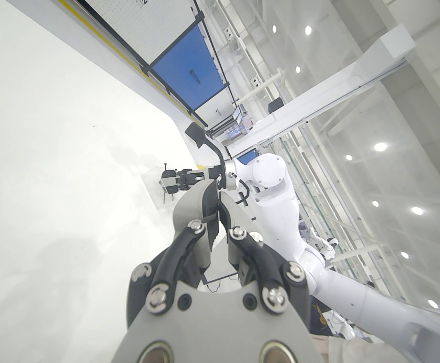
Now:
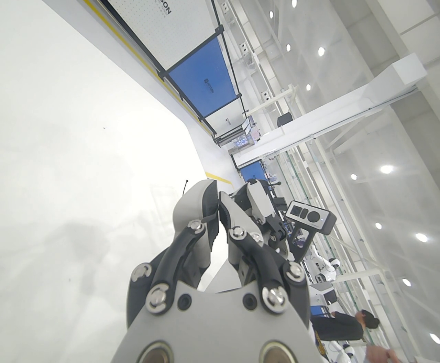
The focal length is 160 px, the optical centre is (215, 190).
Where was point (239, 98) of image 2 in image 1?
[227, 87]
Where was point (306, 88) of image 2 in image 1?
[296, 71]
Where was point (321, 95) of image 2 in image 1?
[311, 76]
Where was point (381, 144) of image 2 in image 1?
[373, 121]
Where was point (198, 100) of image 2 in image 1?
[186, 92]
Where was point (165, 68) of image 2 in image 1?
[148, 63]
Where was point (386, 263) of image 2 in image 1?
[385, 239]
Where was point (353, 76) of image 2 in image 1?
[341, 54]
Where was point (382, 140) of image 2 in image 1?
[374, 118]
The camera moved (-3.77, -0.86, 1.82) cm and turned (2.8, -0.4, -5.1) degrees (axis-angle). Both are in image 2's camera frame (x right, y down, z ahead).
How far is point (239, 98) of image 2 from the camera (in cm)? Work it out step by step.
Same point in image 1: (227, 87)
Lens distortion: small
Corrected for the turn = (227, 87) rotated by (-2.8, 0.4, 5.1) degrees = (236, 99)
Disparity in x = 236 - 239 = -3 px, too small to triangulate
Depth ≈ 295.5 cm
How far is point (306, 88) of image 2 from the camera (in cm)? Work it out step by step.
Same point in image 1: (296, 71)
Lens distortion: small
Corrected for the turn = (296, 71) rotated by (-2.8, 0.4, 5.1) degrees = (304, 90)
Disparity in x = 304 - 306 = -2 px, too small to triangulate
Depth ≈ 369.3 cm
